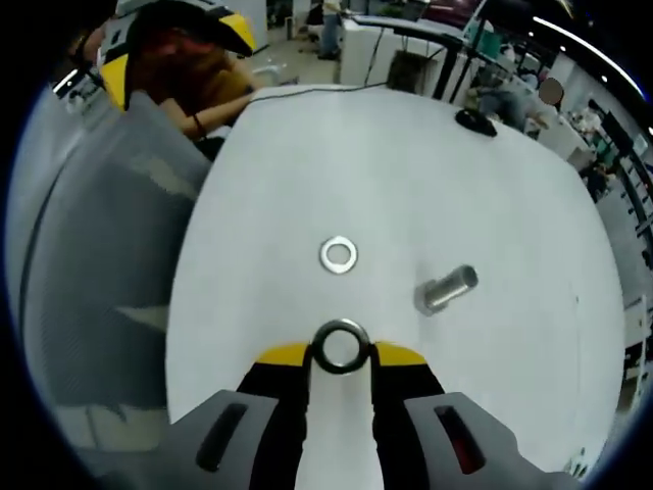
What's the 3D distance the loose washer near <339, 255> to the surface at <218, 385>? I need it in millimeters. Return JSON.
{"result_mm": 161}

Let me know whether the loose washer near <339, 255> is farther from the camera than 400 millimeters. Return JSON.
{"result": false}

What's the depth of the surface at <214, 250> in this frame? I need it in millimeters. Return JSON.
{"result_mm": 192}

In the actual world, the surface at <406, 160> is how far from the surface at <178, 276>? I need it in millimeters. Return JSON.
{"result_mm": 302}

